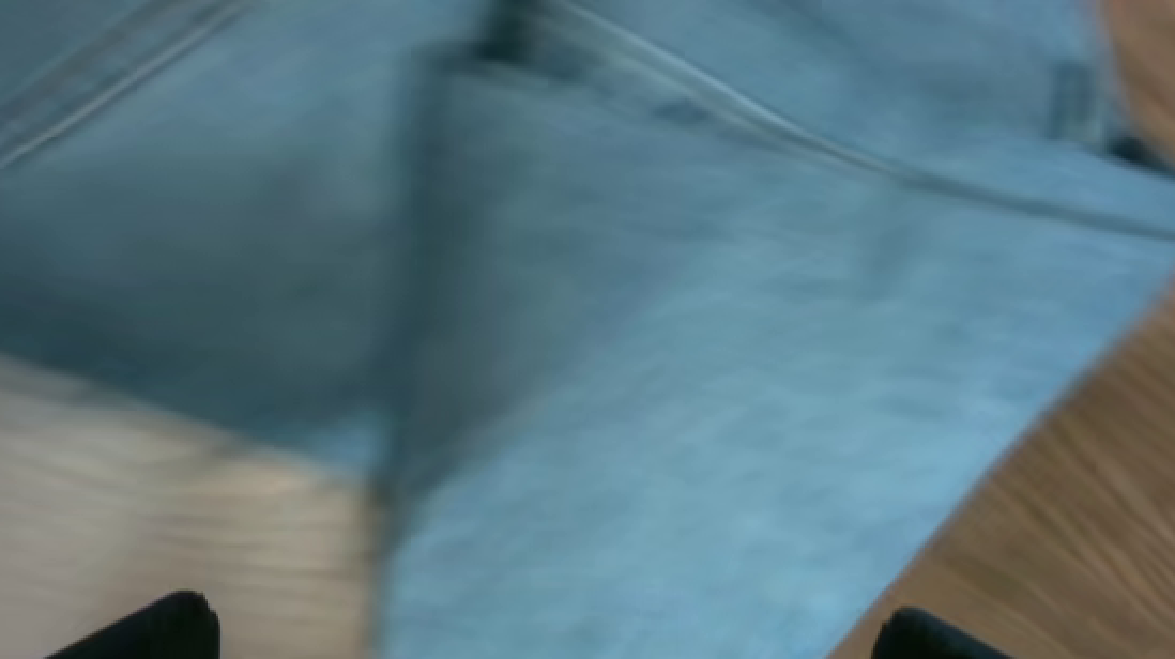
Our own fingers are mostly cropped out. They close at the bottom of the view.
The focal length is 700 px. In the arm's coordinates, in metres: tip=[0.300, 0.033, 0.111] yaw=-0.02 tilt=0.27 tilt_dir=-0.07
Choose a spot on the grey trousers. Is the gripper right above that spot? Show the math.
Grey trousers: pixel (655, 270)
Going straight down, the gripper lands at: (437, 319)
Gap right in the image ≈ 0.065 m
Gap up in the image ≈ 0.010 m
Image right, in the arm's axes = (cos(yaw), sin(yaw)) = (cos(-0.02), sin(-0.02)) = (1.000, -0.020)
Image up, in the arm's axes = (-sin(yaw), cos(yaw)) = (0.020, 1.000)
Move = gap right · image right + gap up · image up = 0.065 · (1.000, -0.020) + 0.010 · (0.020, 1.000) = (0.065, 0.009) m
New position = tip + move = (0.300, 0.033) + (0.065, 0.009) = (0.365, 0.042) m
Length of the move = √(0.065² + 0.009²) = 0.066 m
Lined up (within 0.02 m)? 0.066 ≥ 0.02, so no
